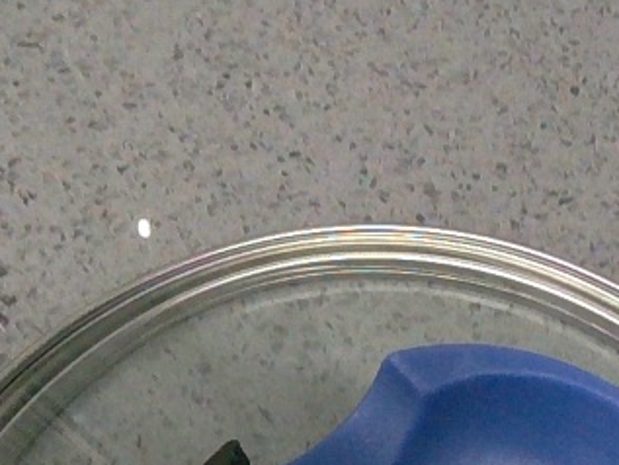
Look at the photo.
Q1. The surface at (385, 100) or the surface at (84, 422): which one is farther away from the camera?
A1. surface at (385, 100)

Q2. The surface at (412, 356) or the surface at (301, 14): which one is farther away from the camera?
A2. surface at (301, 14)

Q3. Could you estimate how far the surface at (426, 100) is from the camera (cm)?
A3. 19.6

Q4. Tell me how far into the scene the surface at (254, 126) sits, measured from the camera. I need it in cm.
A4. 18.7

